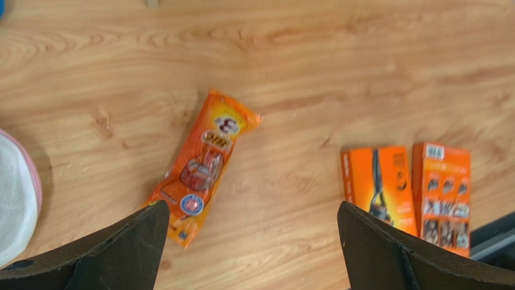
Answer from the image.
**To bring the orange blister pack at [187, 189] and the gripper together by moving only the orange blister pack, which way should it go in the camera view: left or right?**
right

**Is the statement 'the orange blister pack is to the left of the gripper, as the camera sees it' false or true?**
true

